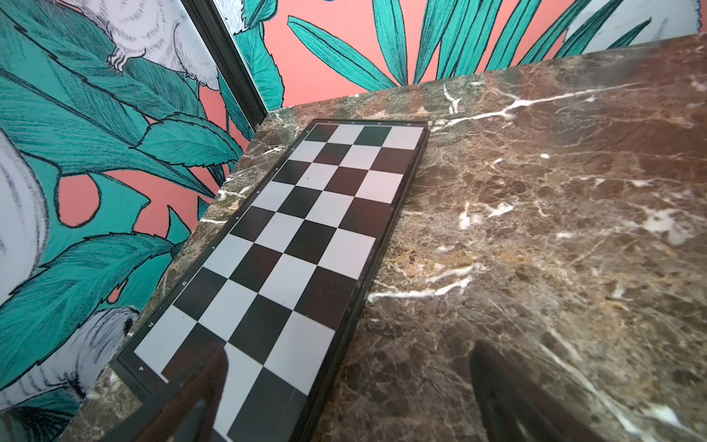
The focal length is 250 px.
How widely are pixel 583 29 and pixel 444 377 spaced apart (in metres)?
0.416

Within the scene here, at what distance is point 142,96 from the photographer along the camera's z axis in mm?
297

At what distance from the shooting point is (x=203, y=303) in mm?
185

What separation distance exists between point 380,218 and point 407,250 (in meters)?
0.035

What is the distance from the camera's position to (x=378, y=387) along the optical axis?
0.477 feet

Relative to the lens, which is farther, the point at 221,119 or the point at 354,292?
the point at 221,119

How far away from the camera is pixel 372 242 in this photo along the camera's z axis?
17.6 centimetres

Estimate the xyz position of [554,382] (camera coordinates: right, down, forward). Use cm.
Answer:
(10.6, 8.1, 12.7)

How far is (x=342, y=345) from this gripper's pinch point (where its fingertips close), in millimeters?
61

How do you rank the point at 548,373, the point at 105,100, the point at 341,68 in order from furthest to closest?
the point at 341,68, the point at 105,100, the point at 548,373

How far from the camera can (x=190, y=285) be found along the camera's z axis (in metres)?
0.199

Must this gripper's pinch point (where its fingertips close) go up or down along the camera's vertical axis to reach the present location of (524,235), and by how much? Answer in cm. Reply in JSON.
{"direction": "up", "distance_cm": 3.6}

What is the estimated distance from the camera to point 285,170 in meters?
0.260

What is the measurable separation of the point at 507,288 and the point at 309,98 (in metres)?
0.400

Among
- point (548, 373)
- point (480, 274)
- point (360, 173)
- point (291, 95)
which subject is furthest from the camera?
point (291, 95)

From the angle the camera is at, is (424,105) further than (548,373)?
Yes

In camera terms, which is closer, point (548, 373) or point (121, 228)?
point (548, 373)

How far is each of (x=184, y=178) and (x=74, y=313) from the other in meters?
0.176

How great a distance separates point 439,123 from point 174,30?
0.372 m

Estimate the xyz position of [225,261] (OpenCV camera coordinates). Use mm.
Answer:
(-101, 36, 204)

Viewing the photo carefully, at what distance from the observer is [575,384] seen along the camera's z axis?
0.409ft

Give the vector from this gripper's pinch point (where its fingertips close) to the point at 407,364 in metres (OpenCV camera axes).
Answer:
(0.036, 0.034, 0.054)

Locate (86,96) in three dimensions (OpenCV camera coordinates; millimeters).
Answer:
(-260, -110, 246)

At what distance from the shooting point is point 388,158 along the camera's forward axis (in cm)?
22.8

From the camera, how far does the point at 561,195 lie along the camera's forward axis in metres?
0.191

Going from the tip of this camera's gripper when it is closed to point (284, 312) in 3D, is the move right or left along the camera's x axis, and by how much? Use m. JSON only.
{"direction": "left", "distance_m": 0.042}

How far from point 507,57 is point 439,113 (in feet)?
0.485
